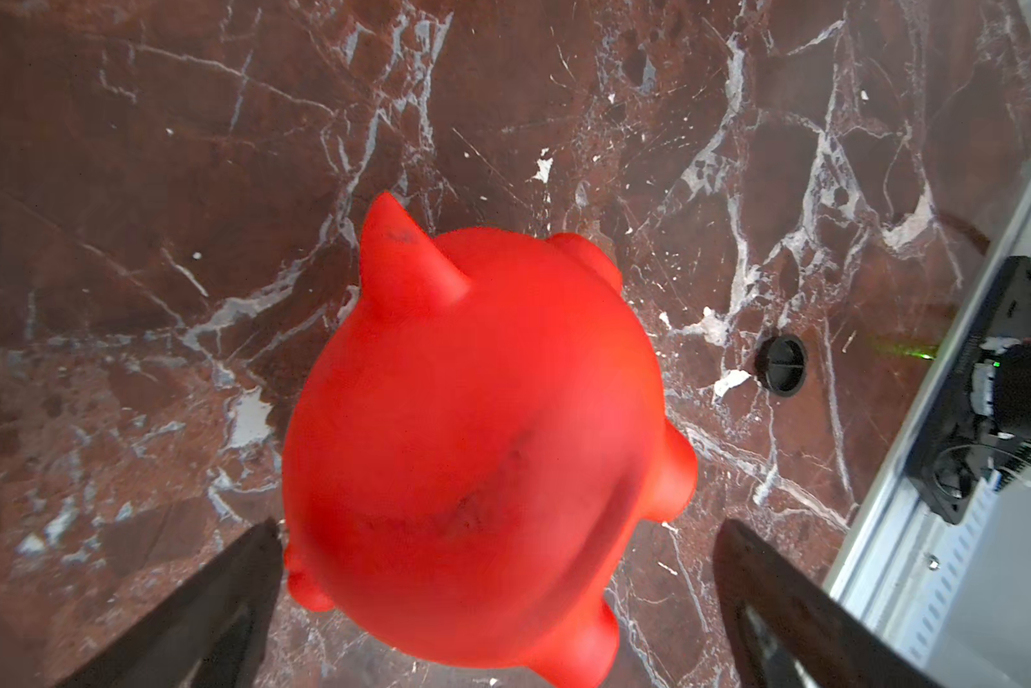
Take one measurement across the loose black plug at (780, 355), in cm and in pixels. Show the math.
Actual size ≈ 3.5 cm
Endpoints: (779, 396), (781, 334)
Apparent size = sqrt((781 - 779)^2 + (396 - 334)^2) = 62 px
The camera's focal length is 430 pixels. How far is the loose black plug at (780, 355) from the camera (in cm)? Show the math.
Distance = focal length * actual size / apparent size = 430 * 3.5 / 62 = 24.3 cm
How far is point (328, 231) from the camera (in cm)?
17.1
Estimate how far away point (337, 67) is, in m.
0.17
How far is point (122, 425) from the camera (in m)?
0.15
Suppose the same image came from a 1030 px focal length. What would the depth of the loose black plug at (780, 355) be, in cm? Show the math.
Distance = focal length * actual size / apparent size = 1030 * 3.5 / 62 = 58.1 cm
